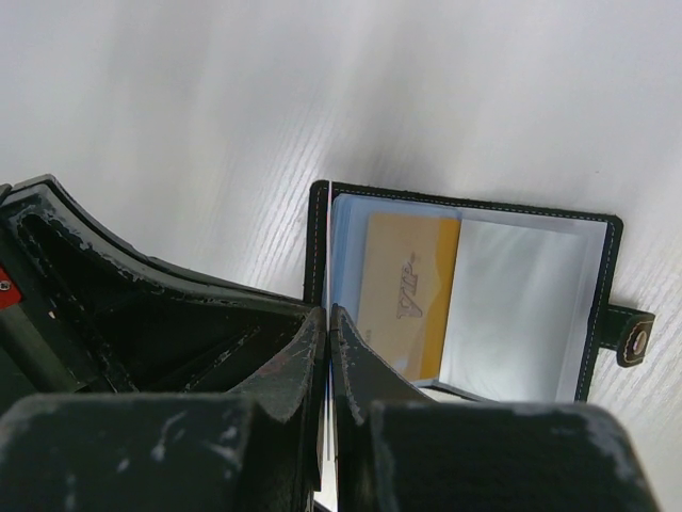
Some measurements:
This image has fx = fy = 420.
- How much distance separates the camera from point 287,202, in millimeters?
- 252 mm.
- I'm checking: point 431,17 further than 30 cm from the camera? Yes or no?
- No.
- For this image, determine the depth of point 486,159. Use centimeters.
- 21.1 cm.
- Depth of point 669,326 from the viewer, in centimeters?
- 18.9 cm.
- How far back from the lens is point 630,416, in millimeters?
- 198 mm.
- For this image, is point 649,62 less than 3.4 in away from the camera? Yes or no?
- No.
